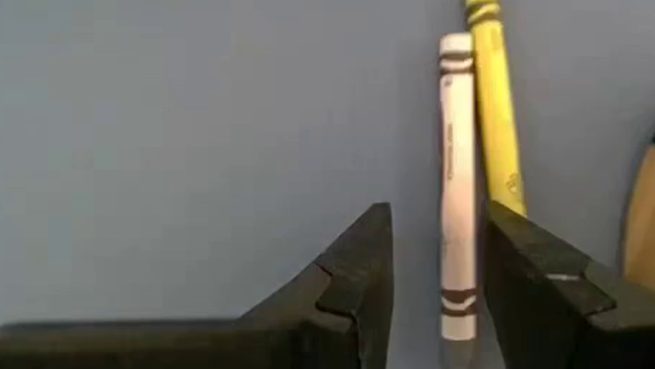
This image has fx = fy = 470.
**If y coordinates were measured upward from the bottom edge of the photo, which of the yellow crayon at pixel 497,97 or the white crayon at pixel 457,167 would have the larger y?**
the yellow crayon

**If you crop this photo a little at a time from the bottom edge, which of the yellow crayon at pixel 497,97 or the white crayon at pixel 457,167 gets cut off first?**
the white crayon

